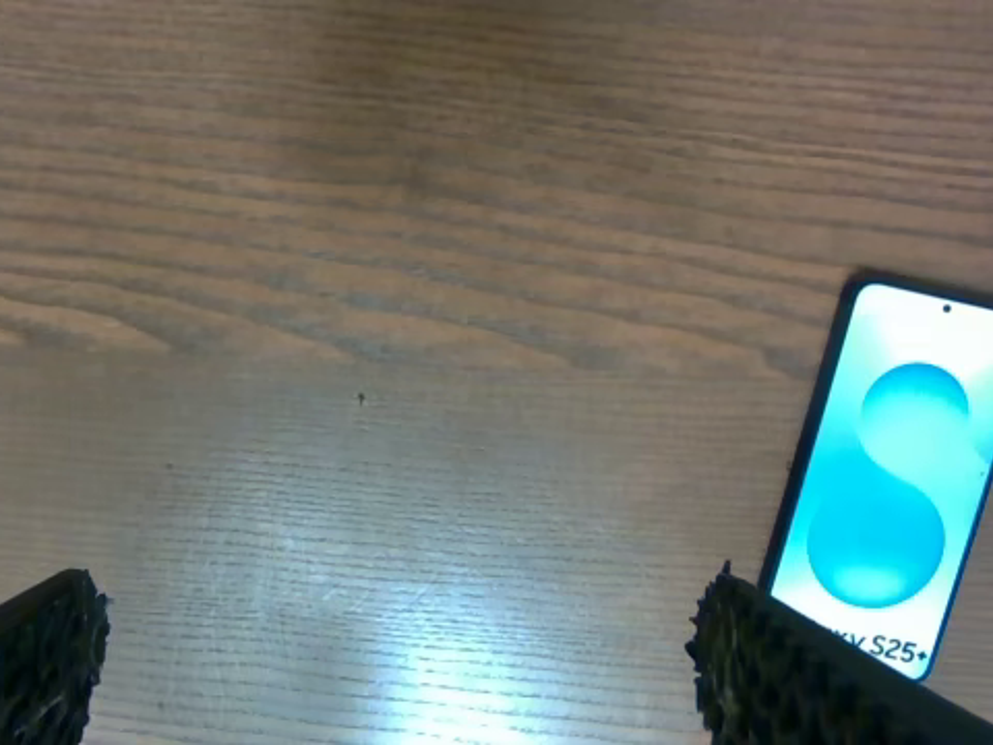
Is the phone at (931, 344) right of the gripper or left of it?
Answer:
Right.
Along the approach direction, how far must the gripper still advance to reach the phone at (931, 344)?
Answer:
0.172 m.
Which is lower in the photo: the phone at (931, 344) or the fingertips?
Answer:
The fingertips.
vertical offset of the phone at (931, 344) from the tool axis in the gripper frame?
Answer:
Down 0.033 m.
